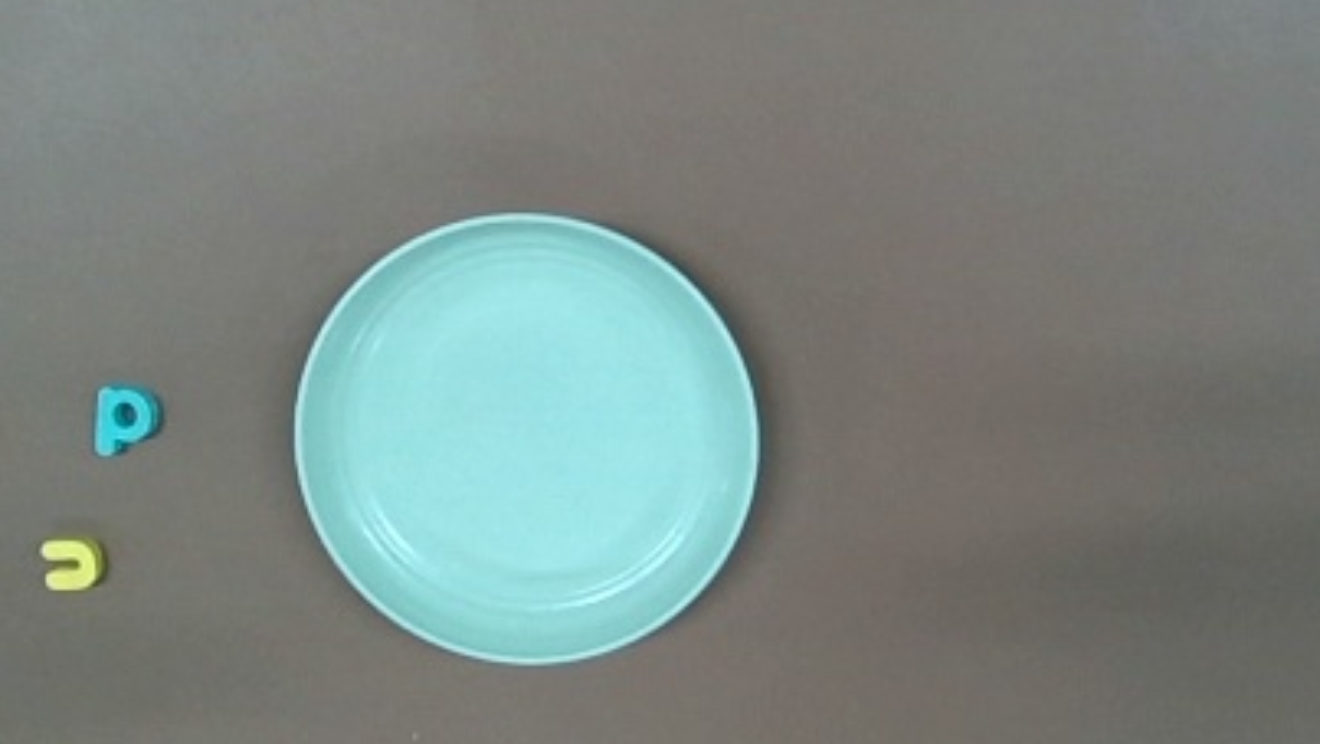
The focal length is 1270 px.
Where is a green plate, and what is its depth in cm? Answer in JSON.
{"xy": [525, 398], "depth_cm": 56.0}
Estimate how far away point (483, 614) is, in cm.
57.1
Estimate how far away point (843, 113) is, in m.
0.539
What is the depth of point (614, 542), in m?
0.572
